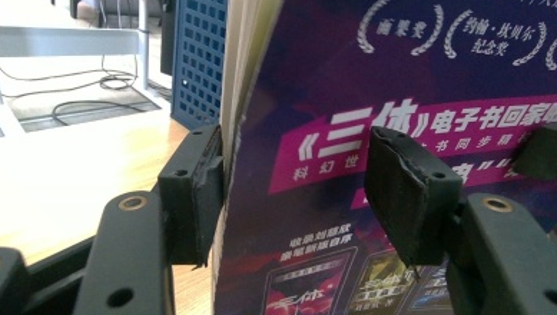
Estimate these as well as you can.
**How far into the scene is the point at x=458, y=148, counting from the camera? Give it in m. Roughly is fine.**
0.12 m

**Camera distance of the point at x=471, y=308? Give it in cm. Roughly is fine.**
6 cm

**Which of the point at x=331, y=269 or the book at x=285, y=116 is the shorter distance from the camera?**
the book at x=285, y=116

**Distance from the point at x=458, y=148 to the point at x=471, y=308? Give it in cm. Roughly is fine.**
8 cm

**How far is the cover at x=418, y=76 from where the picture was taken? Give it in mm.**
103 mm

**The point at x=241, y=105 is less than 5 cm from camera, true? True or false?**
false

